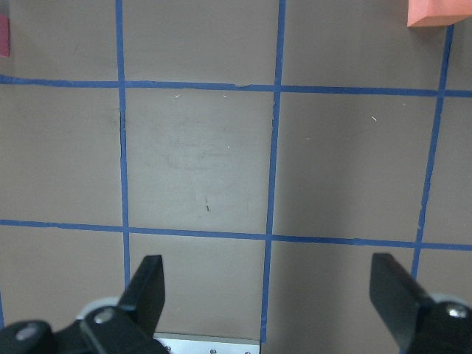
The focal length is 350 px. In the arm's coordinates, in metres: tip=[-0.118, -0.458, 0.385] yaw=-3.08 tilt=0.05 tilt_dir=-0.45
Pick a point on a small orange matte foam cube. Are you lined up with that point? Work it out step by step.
Small orange matte foam cube: at (425, 12)
Going straight down, the gripper lands at: (265, 155)
Offset right in the image ≈ 0.204 m
Offset up in the image ≈ 0.189 m
Image right, in the arm's axes = (cos(yaw), sin(yaw)) = (cos(-3.08), sin(-3.08)) = (-0.998, -0.062)
Image up, in the arm's axes = (-sin(yaw), cos(yaw)) = (0.062, -0.998)
Move = offset right × image right + offset up × image up = 0.204 × (-0.998, -0.062) + 0.189 × (0.062, -0.998) = (-0.192, -0.201) m
Target = tip + move = (-0.118, -0.458) + (-0.192, -0.201) = (-0.310, -0.659) m
Distance to move = √((-0.192)² + (-0.201)²) = 0.278 m
Lined up (within 0.02 m)? 0.278 ≥ 0.02, so no
